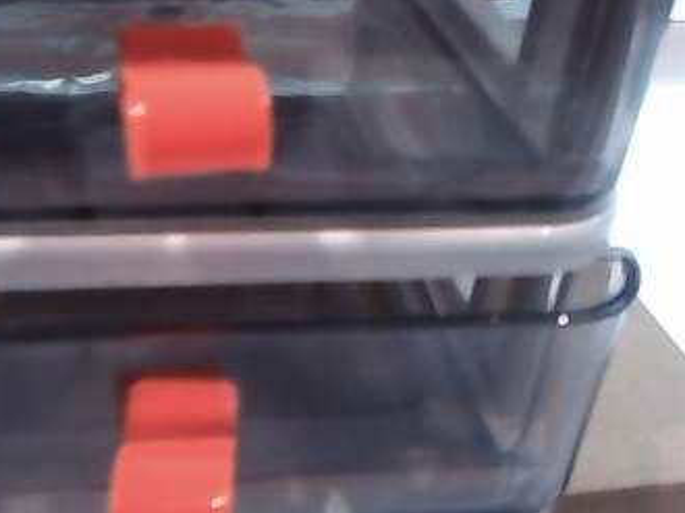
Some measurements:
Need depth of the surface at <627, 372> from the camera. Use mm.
201 millimetres.
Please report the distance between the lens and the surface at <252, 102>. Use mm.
98 millimetres.
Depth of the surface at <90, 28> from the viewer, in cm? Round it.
11 centimetres.
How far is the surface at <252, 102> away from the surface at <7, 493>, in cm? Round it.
8 centimetres.
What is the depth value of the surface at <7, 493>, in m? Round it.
0.14 metres.
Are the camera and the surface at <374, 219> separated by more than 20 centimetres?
No.
